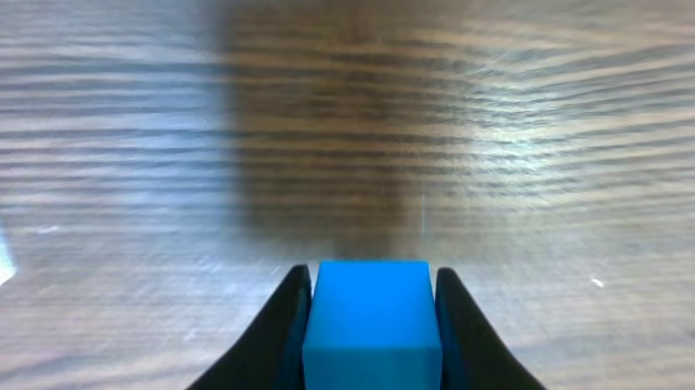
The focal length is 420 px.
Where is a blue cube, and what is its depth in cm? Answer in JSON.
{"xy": [373, 340], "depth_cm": 7.2}
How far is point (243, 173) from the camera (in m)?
0.11
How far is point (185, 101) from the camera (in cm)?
10.1
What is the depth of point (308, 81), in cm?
9.9
